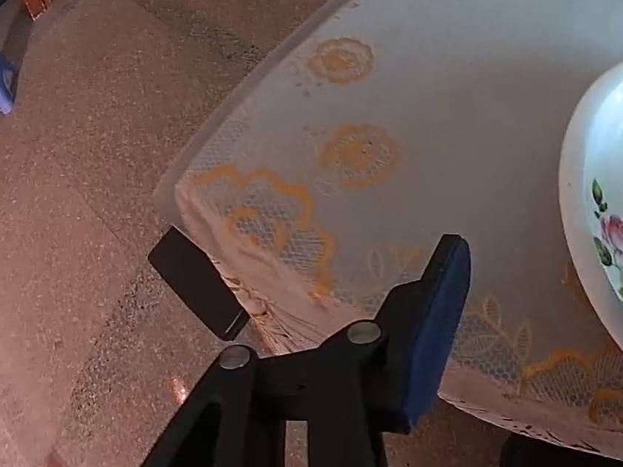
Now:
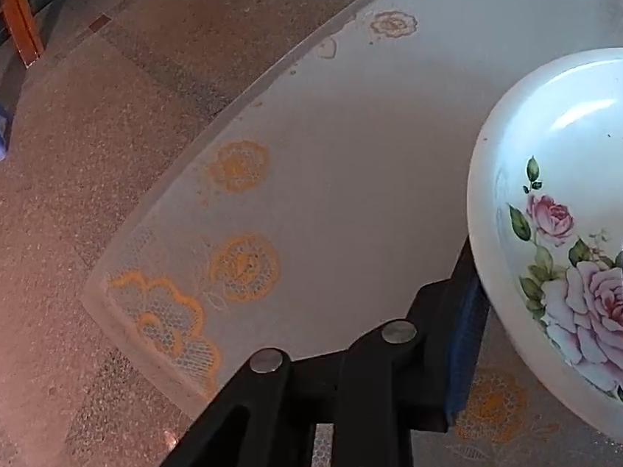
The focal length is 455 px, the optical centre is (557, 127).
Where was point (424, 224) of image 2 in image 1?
[537, 116]
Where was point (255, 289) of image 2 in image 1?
[372, 174]
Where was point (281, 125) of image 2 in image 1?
[382, 24]
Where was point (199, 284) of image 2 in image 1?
[306, 173]
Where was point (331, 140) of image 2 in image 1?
[437, 39]
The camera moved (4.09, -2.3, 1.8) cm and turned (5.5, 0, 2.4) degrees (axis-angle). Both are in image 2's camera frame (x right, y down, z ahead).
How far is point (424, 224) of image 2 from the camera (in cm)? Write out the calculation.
Match in image 1: (537, 116)
Lens distortion: small
Corrected for the turn = (537, 116) rotated by (-5.5, 0, -2.4) degrees = (537, 161)
Parallax in x = 537 − 424 = 113 px
Pixels from centre = 537 − 557 = -20 px
Depth = (focal length × move right − pixels from centre × move ahead) ÷ parallax = (455 × 4.09 − (-20) × 1.8) ÷ 113 = (1860.95 − (-36)) ÷ 113 = 1896.95 ÷ 113 = 16.8 cm
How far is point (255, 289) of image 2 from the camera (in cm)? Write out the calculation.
Match in image 1: (372, 174)
Lens distortion: too large to triangulate
Depth ≈ 12.0 cm
